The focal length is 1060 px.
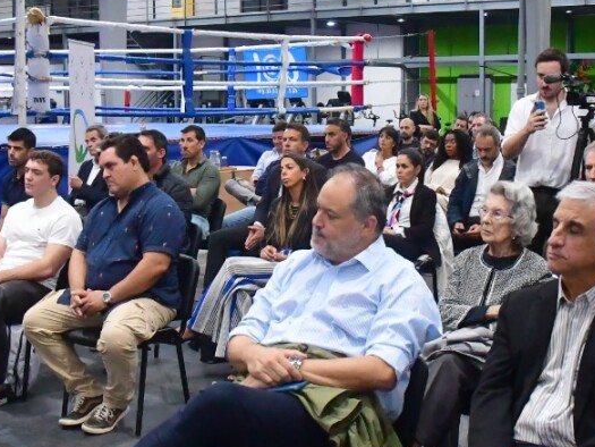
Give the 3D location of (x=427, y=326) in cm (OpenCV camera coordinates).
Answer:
(35, 27, 280)

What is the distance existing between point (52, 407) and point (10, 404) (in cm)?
22

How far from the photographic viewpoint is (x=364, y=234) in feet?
9.42

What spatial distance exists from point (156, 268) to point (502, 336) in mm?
2108

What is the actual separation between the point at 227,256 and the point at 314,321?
2516 mm

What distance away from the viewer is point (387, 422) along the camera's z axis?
2730 mm

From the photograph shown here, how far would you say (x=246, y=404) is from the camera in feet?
8.21

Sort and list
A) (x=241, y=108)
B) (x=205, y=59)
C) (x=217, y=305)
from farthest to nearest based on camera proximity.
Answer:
(x=205, y=59), (x=241, y=108), (x=217, y=305)

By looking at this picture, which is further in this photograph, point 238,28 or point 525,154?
point 238,28

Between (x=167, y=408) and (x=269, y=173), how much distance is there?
2.32 meters

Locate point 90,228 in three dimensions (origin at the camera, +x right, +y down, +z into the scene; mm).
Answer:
(-882, 24, 4584)

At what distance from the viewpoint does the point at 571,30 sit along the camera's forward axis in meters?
18.0

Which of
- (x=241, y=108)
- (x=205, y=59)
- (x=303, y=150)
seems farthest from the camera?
(x=205, y=59)

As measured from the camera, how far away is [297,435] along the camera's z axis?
101 inches

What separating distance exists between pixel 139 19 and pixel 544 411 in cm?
1874

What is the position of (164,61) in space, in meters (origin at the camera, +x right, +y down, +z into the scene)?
(-2.10, -2.57, 17.16)

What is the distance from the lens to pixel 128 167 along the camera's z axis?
4386mm

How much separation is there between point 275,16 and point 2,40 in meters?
6.51

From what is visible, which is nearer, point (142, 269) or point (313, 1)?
point (142, 269)

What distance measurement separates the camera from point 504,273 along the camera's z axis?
3487 mm

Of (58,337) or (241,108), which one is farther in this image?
(241,108)

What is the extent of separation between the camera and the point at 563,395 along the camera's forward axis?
2.44 meters

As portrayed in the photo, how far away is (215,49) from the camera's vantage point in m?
10.9
